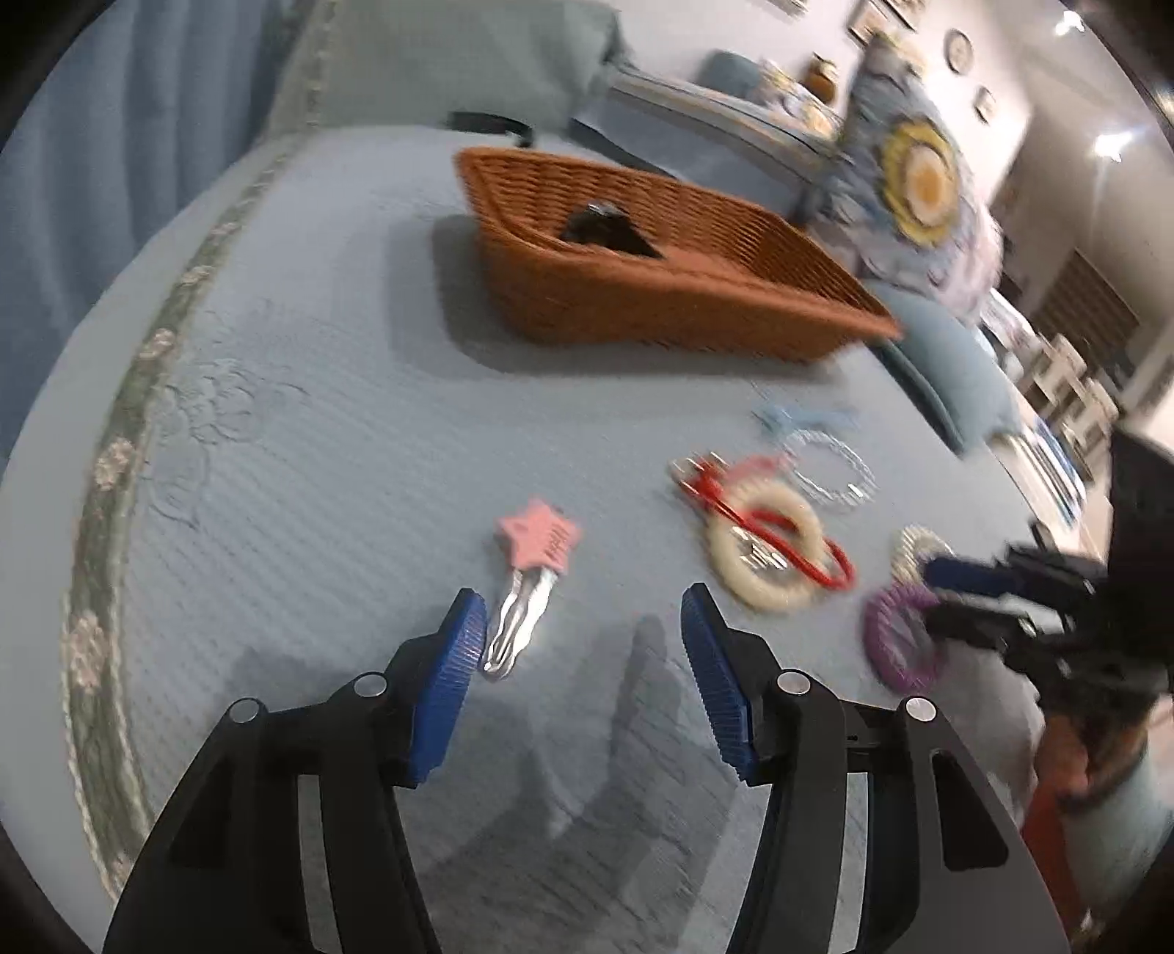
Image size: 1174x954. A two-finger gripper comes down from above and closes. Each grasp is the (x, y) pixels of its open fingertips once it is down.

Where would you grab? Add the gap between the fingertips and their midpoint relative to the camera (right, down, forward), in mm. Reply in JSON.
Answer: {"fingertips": [[737, 460], [793, 618]], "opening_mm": 75, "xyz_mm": [72, 19, 171]}

